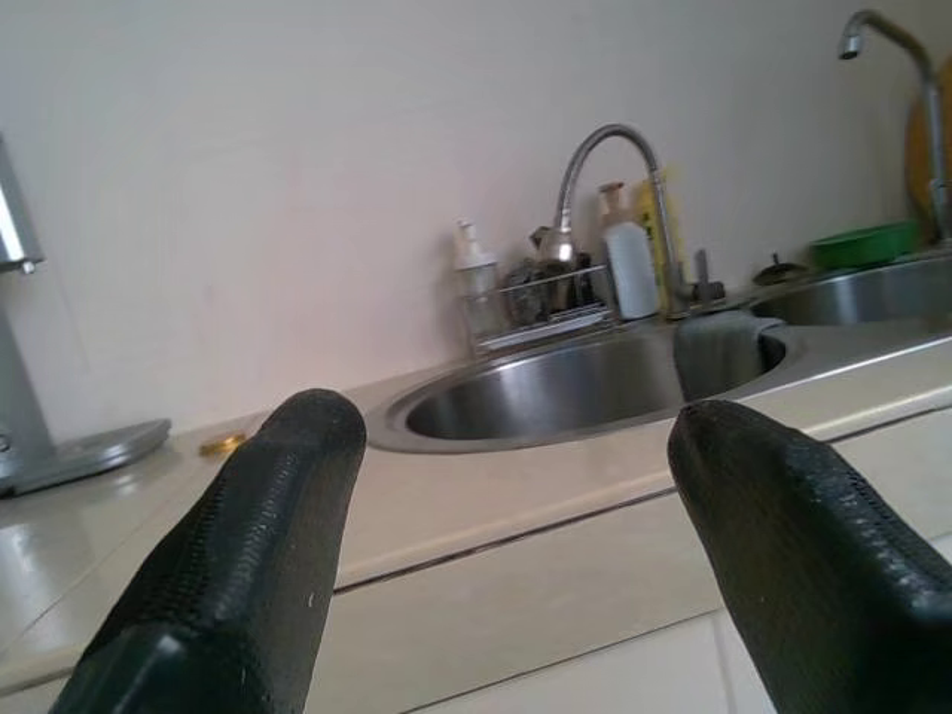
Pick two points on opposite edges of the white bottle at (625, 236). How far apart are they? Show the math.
Actual size ≈ 18.8 cm
Endpoints: (617, 183), (639, 318)
Size in the image = √((639 − 617)² + (318 − 183)²) = 137 px
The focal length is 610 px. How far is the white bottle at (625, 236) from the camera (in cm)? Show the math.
Depth = focal length × actual size / size in the image = 610 × 18.8 / 137 = 83.7 cm
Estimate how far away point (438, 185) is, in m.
0.84
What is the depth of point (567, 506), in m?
0.29
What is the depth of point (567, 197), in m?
0.65
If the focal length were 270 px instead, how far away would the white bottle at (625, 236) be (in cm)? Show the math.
Depth = focal length × actual size / size in the image = 270 × 18.8 / 137 = 37.1 cm
